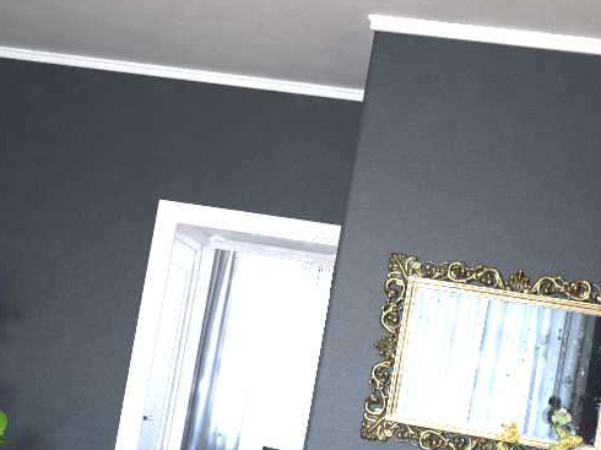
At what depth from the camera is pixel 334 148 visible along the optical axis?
19.0ft

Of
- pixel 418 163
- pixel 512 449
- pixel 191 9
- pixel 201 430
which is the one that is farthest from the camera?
pixel 201 430

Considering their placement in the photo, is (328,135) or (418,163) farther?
(328,135)

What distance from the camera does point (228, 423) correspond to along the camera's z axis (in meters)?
10.2

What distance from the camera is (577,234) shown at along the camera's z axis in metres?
4.42

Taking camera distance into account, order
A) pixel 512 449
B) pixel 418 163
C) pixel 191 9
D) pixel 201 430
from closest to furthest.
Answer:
pixel 512 449 < pixel 418 163 < pixel 191 9 < pixel 201 430

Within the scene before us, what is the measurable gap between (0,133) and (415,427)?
3.05m

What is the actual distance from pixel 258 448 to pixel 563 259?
622cm

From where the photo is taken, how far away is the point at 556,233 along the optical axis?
4437mm

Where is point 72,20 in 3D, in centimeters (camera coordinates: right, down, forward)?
(-112, -100, 543)

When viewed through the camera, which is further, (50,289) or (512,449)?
(50,289)

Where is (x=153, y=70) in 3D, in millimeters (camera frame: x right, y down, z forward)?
(-799, -835, 6007)

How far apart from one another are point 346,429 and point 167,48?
229 cm

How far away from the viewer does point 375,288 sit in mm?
4502

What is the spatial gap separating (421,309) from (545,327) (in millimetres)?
495

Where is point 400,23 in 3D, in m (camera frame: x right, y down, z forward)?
(0.41, -0.83, 4.65)

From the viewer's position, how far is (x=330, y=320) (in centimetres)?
450

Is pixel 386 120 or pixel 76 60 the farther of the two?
pixel 76 60

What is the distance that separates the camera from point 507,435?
4.20 meters

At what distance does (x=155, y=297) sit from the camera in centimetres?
577

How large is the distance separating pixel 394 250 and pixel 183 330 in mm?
2415

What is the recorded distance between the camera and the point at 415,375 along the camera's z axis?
4398 mm

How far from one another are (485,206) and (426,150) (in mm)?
338
